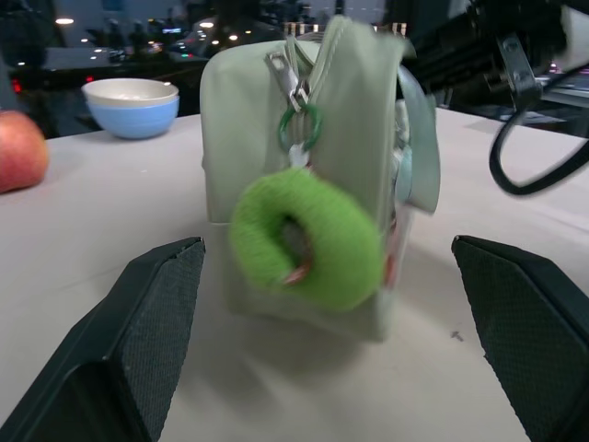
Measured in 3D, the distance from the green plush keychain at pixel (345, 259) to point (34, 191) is 0.423m.
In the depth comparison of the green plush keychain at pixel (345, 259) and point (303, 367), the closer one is the green plush keychain at pixel (345, 259).
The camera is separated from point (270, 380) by 0.197m.
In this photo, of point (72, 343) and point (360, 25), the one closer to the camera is point (72, 343).
